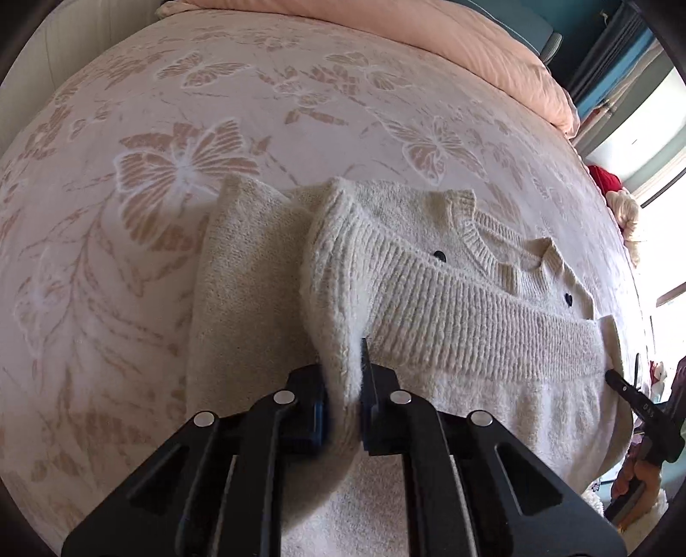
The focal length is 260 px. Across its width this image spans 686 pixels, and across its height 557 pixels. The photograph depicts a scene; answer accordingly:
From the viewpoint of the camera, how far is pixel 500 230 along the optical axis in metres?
0.230

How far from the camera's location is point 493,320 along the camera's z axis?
157 millimetres

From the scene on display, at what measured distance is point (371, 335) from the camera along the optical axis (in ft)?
0.441

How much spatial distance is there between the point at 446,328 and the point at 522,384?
9.2 centimetres

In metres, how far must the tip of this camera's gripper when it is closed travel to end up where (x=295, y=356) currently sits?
0.024

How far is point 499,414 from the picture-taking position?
146mm

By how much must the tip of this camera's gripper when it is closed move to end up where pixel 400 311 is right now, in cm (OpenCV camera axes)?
(3.2, -1.7, 1.0)

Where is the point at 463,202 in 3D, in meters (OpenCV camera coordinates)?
(0.103, -0.065, 0.202)

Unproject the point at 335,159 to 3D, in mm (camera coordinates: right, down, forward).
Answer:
(-6, -100, 206)

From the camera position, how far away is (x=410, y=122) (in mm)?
275

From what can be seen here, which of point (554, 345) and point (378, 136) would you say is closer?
point (554, 345)

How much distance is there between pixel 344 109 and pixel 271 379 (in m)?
0.268

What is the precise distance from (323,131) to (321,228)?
0.466 ft

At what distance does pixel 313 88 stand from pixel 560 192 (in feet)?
1.736

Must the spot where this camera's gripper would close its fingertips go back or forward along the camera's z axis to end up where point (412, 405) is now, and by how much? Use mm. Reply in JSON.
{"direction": "back", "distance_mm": 57}

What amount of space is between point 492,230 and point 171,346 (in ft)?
0.891

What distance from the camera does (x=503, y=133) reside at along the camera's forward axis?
0.396 meters

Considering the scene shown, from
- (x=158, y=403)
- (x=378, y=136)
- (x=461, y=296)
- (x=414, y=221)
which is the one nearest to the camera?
(x=158, y=403)

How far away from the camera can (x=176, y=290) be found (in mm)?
129

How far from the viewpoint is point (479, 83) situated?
1.821 feet

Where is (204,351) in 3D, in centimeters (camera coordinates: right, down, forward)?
(-6.4, 3.4, 10.9)

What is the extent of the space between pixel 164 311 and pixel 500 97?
982 mm

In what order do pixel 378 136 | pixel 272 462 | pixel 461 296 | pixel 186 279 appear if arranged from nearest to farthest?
pixel 272 462 → pixel 186 279 → pixel 461 296 → pixel 378 136

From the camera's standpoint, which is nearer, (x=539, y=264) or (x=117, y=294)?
(x=117, y=294)

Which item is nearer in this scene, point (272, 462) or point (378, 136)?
point (272, 462)

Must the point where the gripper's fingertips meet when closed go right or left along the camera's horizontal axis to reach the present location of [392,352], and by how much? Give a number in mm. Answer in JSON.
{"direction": "right", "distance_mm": 27}

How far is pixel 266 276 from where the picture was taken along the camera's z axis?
4.98 inches
